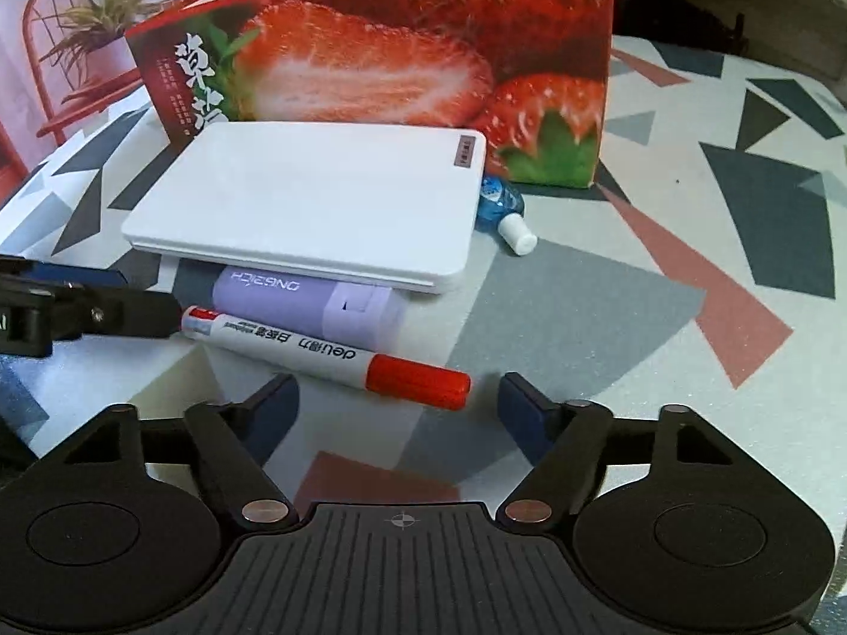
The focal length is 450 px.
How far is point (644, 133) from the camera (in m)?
0.278
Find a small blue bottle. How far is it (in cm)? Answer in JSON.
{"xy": [506, 209], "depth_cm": 22.0}
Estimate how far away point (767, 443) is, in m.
0.125
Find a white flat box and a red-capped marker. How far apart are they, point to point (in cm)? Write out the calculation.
White flat box: pixel (311, 200), depth ≈ 20.3 cm
Red-capped marker: pixel (323, 354), depth ≈ 17.5 cm
Difference in the image plane ≈ 6.7 cm
Depth difference = 20.3 − 17.5 = 2.8 cm
Straight-line distance = √(difference in the image plane² + depth difference²) = √(6.7² + 2.8²) = 7.3 cm
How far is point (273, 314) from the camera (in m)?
0.191
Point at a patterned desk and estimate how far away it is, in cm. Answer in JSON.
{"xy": [719, 275], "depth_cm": 18.5}
